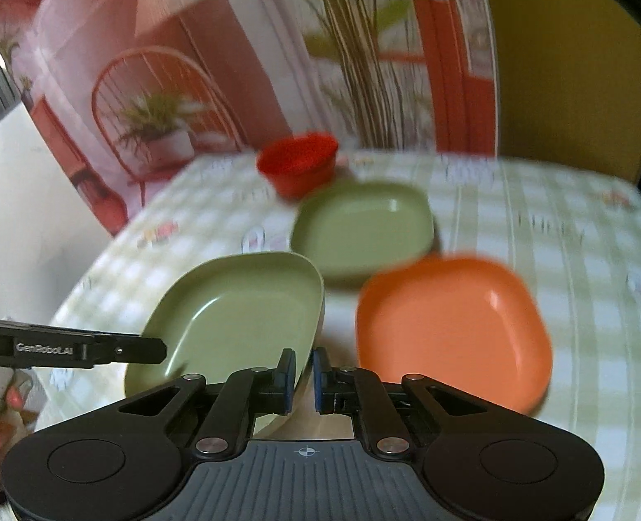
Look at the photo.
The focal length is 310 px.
Q1. Please verify whether the lens is less than 80 cm from the spot at x=466, y=245.
A: Yes
B: No
A1. A

Q2. Is the spot at x=308, y=41 or is the spot at x=216, y=323 the farther one from the camera?
A: the spot at x=216, y=323
B: the spot at x=308, y=41
A2. B

Q3. the depth at the spot at x=136, y=298?
A: 25.9 cm
B: 37.5 cm
C: 12.4 cm
D: 17.9 cm
A3. B

Q4. distance camera the spot at x=271, y=388
A: 9.0 cm
B: 4.2 cm
A4. A

Q5. The spot at x=181, y=130 or the spot at x=263, y=243: which one is nearer the camera?
A: the spot at x=181, y=130
B: the spot at x=263, y=243
A5. B

Q6. Between the spot at x=308, y=41 and the spot at x=181, y=130, what's the distance?
A: 77.8 cm
B: 10.1 cm
C: 39.3 cm
D: 19.9 cm
A6. C

Q7. How far apart, point to point, are the spot at x=136, y=298 and the spot at x=263, y=243?
A: 19.9 cm
B: 35.9 cm
C: 11.0 cm
D: 64.8 cm
A7. A

